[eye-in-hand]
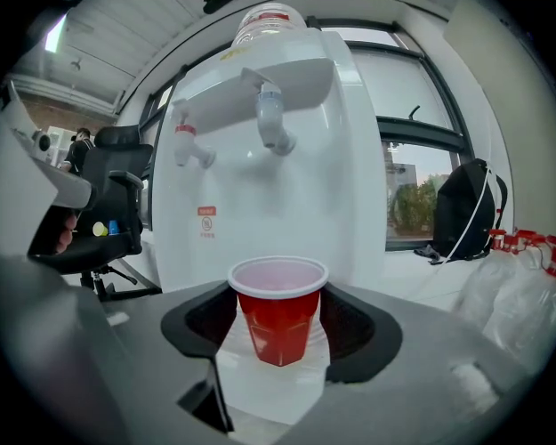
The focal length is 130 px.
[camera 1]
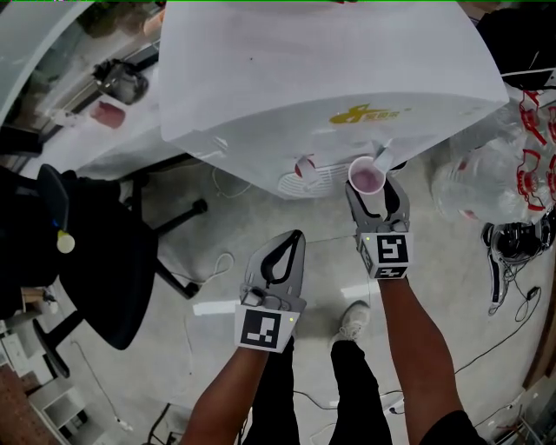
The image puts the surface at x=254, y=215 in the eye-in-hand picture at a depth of 15.0 cm.
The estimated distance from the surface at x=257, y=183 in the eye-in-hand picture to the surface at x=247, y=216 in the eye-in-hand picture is 4.0 cm.
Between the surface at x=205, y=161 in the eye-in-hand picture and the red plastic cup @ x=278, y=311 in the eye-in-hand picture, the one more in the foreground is the red plastic cup @ x=278, y=311 in the eye-in-hand picture.
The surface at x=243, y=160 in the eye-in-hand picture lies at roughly 15.0 cm from the camera.
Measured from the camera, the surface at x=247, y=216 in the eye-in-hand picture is 15.2 cm away.
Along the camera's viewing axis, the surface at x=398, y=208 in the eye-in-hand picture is 58.5 cm out.
